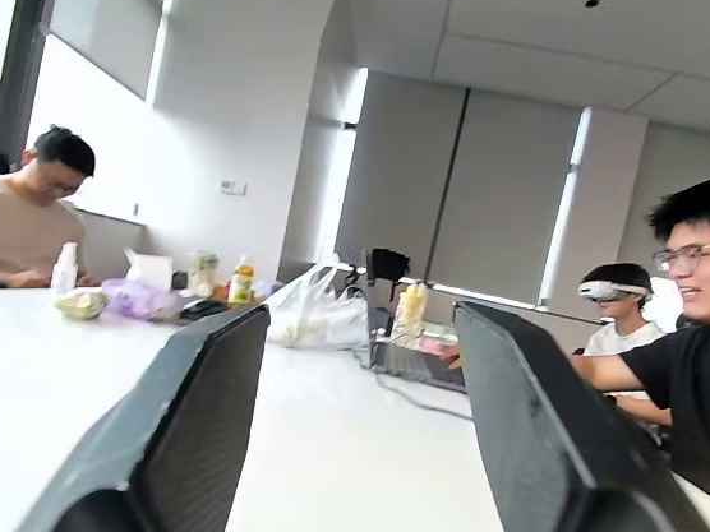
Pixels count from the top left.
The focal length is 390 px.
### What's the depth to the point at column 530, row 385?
0.063 metres.

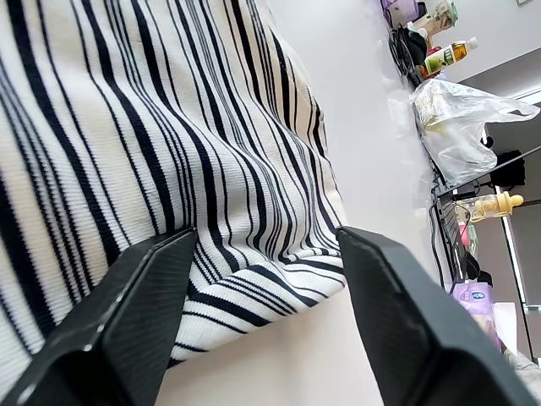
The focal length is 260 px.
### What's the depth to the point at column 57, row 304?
0.065 metres.

